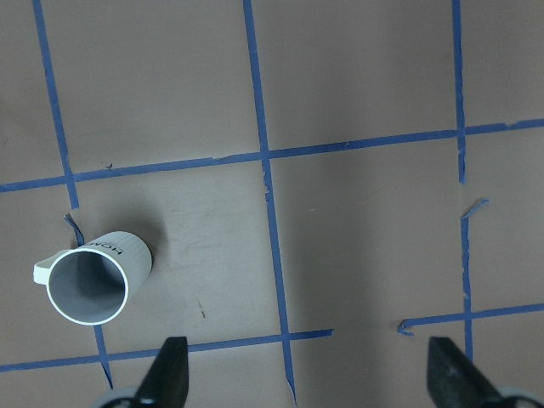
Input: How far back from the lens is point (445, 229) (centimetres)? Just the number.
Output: 49.1
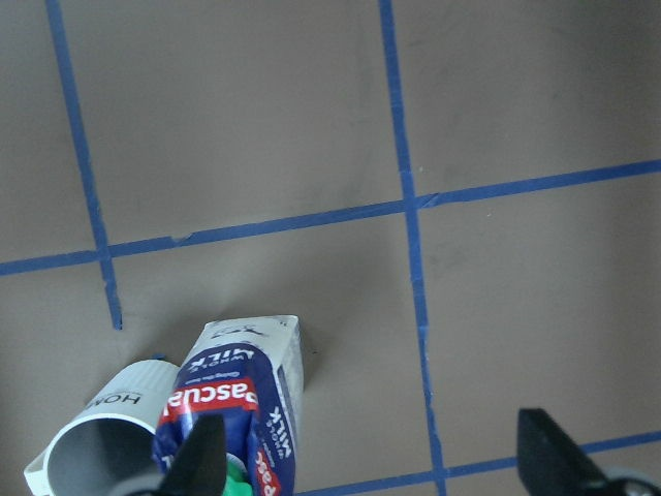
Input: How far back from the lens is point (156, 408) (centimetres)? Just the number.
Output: 32.0
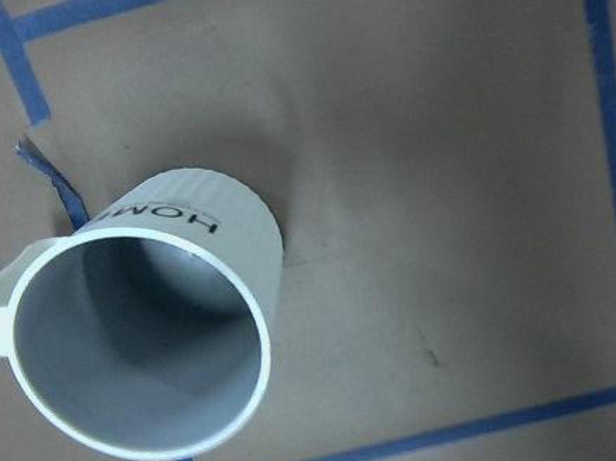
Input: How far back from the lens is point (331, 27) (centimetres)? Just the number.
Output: 26.9
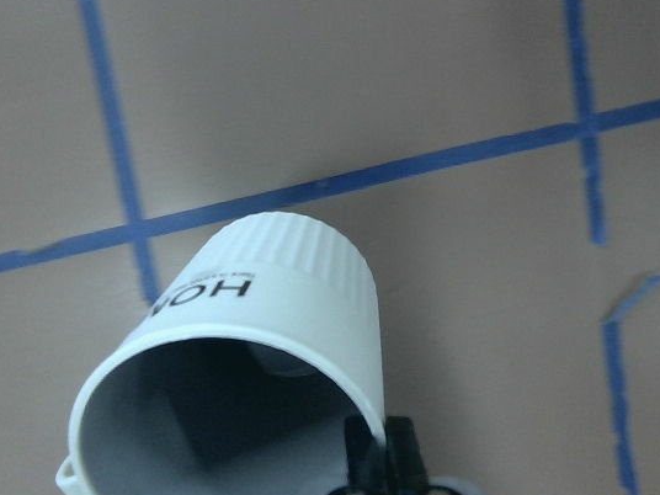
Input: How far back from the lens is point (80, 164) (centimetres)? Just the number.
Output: 28.6
